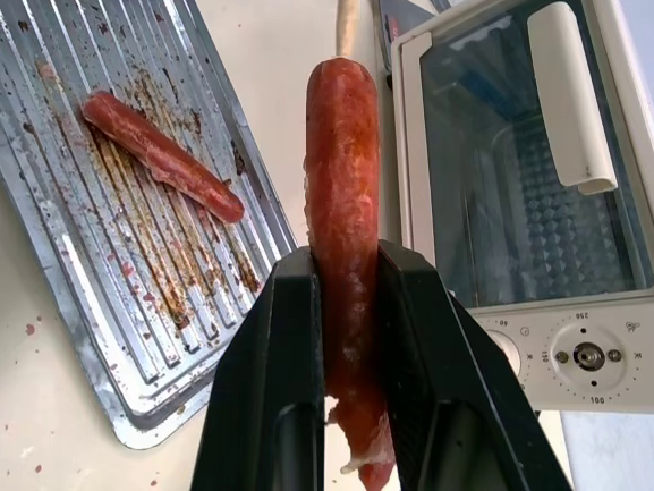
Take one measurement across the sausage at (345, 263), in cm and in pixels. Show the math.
Actual size ≈ 8.4 cm
Opposite edges: (336, 58), (356, 469)
Apparent size = sqrt((356 - 336)^2 + (469 - 58)^2) = 411 px
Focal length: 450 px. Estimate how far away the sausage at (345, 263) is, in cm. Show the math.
Depth = focal length * actual size / apparent size = 450 * 8.4 / 411 = 9.2 cm
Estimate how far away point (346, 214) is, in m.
0.086
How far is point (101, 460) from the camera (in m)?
0.182
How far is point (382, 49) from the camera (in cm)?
44.1
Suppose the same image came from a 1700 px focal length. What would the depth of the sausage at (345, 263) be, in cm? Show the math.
Depth = focal length * actual size / apparent size = 1700 * 8.4 / 411 = 34.7 cm
